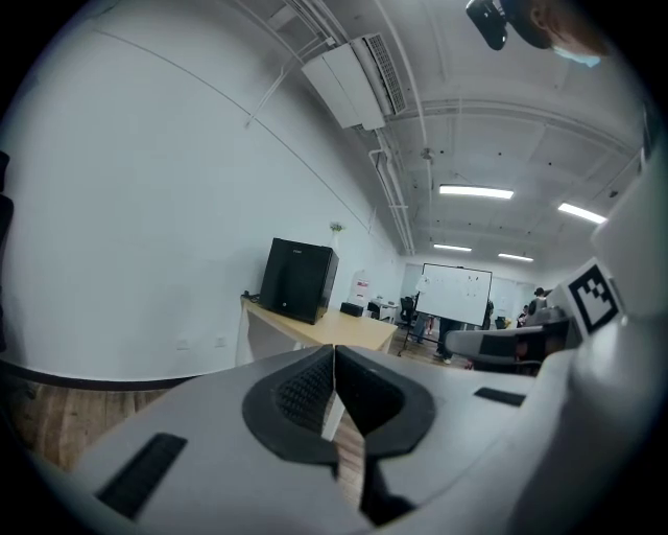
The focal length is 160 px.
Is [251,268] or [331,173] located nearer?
[251,268]

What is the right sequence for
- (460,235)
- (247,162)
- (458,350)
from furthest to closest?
(460,235) > (247,162) > (458,350)

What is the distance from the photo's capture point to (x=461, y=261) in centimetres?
438.9

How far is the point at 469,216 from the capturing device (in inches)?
146.51

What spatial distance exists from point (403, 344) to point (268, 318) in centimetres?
353.7

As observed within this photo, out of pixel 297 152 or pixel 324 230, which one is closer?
pixel 297 152

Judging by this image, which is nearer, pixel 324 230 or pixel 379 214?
pixel 324 230

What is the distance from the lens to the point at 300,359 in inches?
3.53

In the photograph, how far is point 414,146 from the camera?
89.57 inches

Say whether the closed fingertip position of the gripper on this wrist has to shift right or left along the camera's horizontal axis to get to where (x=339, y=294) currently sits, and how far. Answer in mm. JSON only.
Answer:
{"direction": "right", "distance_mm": 103}

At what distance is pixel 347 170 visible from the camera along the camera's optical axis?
7.091 feet

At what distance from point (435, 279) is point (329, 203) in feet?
7.499

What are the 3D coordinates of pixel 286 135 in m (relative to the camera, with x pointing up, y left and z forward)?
(1.270, 0.442, 1.215)

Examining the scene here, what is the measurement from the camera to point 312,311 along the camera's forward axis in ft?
3.086

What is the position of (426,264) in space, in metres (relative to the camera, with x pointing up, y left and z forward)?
(0.058, -1.776, 2.737)

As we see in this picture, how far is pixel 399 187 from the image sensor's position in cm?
236.6

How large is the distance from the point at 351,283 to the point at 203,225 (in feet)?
7.575

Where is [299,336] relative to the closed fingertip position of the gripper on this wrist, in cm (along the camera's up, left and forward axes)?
(-31.4, 18.7, 68.0)

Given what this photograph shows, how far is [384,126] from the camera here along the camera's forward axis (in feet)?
5.195

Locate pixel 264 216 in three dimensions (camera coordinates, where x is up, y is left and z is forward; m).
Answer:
(0.430, 0.572, 1.231)

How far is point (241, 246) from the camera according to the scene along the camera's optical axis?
1108mm

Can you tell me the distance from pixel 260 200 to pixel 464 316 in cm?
328.4

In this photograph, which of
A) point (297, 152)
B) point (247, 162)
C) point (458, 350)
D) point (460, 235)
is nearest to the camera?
point (458, 350)

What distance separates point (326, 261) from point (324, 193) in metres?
1.225

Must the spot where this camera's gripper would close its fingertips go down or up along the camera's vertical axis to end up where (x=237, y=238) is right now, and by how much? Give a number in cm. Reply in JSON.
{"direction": "up", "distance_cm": 27.3}

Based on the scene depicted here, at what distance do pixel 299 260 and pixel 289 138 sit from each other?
126.1 cm

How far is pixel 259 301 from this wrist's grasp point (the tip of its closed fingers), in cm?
104.9
